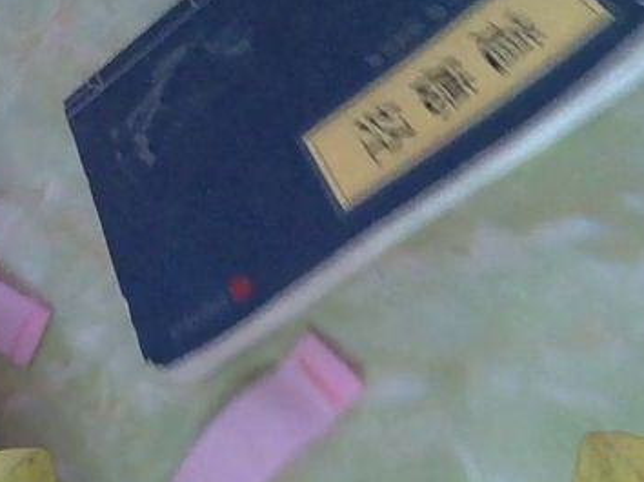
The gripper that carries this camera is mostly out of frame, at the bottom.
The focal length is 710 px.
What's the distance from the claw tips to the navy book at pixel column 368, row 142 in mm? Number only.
137
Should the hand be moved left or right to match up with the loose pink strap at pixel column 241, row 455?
left
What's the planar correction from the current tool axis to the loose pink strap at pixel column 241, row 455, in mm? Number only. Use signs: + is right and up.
(-21, -98)
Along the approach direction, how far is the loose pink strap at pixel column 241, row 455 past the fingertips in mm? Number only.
103
